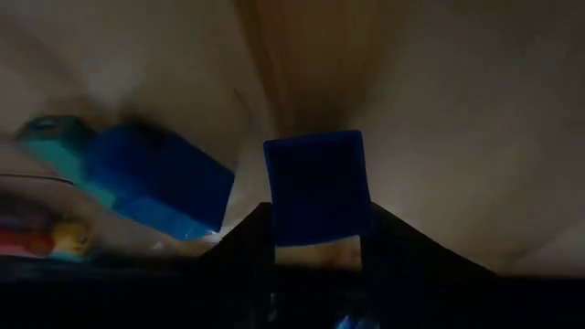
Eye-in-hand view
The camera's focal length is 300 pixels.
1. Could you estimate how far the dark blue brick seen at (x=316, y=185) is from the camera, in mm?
90 mm.
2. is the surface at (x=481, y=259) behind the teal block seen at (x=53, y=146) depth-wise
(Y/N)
Y.
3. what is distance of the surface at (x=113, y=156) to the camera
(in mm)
115 mm.
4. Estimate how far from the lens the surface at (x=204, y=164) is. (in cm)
13.6 cm.
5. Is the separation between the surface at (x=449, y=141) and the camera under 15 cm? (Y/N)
Y.
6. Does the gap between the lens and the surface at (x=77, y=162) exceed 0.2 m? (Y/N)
N.
